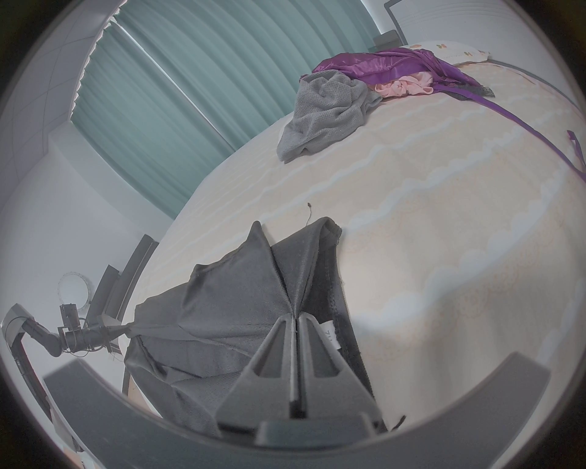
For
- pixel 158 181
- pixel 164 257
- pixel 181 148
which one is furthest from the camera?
pixel 158 181

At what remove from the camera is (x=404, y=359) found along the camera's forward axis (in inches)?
2.37

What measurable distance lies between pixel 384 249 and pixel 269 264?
9.7 centimetres

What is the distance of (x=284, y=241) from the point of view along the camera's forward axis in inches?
5.98

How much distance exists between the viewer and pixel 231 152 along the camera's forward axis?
1441mm

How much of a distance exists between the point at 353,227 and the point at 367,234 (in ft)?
0.05

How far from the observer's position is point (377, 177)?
148 mm

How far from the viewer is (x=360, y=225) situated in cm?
13.0

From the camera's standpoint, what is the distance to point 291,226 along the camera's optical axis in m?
0.18

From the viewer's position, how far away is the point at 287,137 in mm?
282

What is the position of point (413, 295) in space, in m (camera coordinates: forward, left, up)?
(0.077, -0.073, -0.037)

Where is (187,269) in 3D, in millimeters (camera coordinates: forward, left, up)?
(282, 214, -71)

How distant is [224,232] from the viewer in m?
0.28

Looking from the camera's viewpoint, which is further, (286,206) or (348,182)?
(286,206)

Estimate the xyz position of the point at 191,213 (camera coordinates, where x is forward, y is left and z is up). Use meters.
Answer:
(0.607, 0.436, 0.091)

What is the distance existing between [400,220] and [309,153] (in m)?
0.22

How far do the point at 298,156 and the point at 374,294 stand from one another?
10.95 inches

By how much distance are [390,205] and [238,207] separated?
27.1 cm

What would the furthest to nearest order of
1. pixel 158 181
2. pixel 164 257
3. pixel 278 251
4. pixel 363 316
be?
pixel 158 181 > pixel 164 257 > pixel 278 251 > pixel 363 316

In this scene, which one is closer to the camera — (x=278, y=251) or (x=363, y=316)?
(x=363, y=316)

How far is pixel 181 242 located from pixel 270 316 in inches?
18.13

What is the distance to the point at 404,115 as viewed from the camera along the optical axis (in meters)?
0.19

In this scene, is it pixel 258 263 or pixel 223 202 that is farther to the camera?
pixel 223 202
